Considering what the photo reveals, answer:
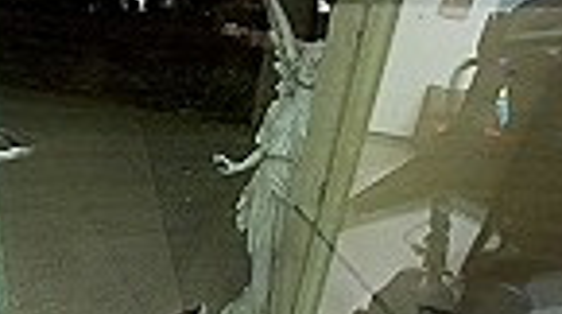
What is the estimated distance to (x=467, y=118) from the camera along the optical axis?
306 mm

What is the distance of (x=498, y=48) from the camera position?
0.906 ft

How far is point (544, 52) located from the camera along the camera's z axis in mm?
258

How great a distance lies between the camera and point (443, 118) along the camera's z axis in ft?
1.063

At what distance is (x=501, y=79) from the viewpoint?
28.2cm

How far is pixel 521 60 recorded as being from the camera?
0.269 metres
